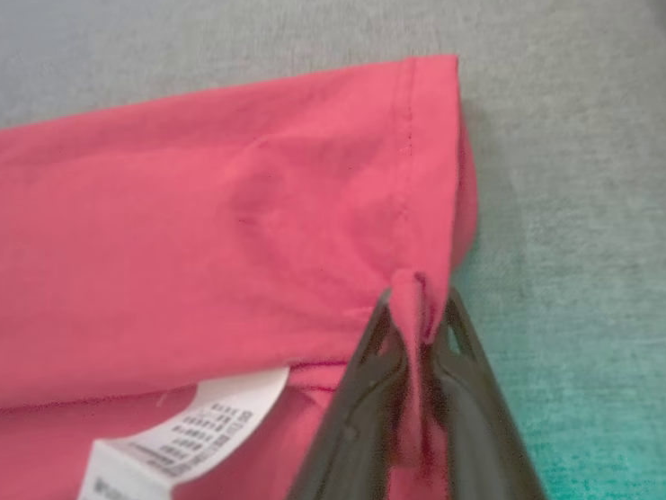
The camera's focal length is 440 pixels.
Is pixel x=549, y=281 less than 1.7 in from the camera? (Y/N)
N
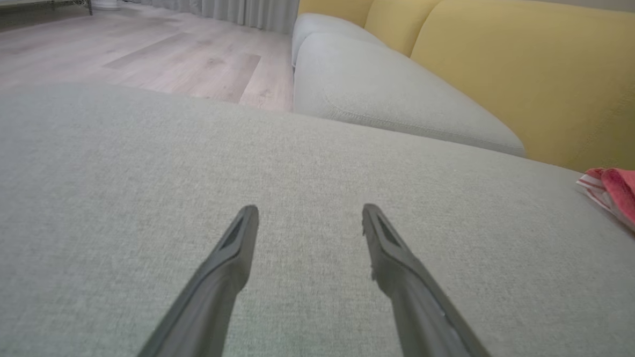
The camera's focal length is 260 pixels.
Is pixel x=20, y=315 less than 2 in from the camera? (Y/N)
N
